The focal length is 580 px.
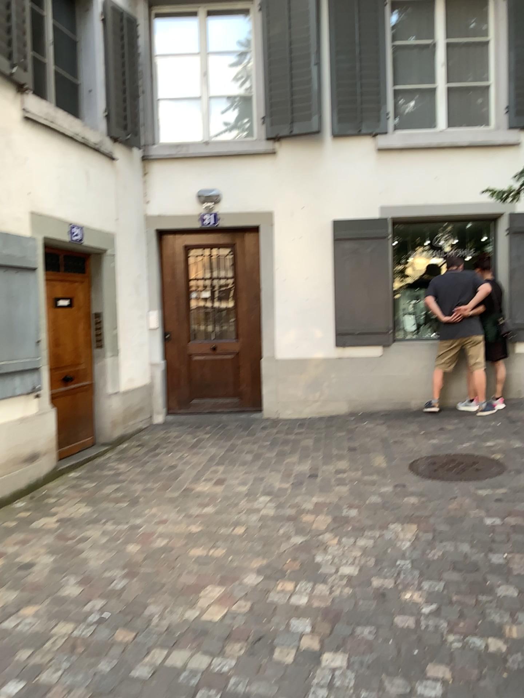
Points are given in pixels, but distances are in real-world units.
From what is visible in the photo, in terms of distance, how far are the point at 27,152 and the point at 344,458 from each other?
11.7ft

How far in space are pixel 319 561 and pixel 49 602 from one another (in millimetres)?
1371

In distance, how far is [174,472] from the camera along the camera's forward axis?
484 centimetres

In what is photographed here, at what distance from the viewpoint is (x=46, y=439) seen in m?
4.84

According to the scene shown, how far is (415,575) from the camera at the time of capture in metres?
2.91

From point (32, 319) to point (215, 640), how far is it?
9.45 feet

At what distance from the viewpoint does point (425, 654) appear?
2322mm

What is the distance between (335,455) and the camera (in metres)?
4.96

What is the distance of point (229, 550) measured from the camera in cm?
330

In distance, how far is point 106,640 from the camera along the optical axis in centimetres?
251

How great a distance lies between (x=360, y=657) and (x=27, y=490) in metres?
3.18

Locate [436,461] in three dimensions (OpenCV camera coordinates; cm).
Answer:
(136, 89, 457)

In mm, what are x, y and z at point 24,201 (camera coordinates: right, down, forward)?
(-1854, -1130, 4531)

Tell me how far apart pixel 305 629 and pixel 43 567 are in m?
1.56

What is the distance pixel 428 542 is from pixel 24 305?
326 cm

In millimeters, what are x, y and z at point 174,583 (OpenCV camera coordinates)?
(-449, 1203, 2961)

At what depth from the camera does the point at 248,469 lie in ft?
15.6

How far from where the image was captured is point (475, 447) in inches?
190
